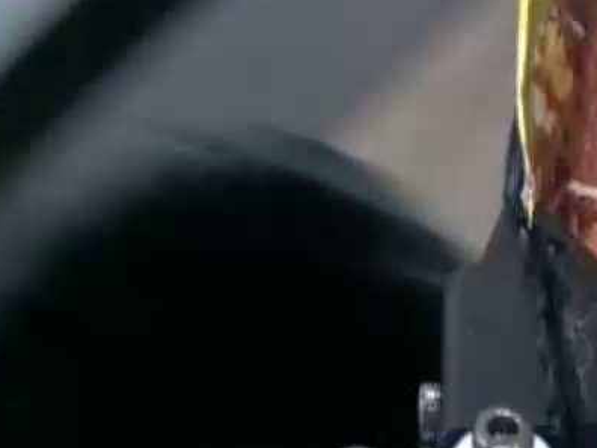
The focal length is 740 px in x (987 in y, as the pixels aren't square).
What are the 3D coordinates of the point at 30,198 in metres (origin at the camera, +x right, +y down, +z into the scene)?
(-0.243, -0.017, 0.762)

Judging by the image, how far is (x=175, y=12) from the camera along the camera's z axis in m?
0.778

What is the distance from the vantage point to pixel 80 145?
76.2cm

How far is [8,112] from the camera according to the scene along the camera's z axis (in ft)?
2.312

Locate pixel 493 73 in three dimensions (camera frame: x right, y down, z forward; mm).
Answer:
(235, -137, 866)

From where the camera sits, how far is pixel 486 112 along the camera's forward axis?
32.78 inches

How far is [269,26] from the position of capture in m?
0.826

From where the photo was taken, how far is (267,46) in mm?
831

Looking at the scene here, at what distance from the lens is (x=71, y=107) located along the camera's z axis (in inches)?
29.44

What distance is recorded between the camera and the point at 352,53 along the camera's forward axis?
889 millimetres

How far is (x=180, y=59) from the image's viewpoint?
0.789 m
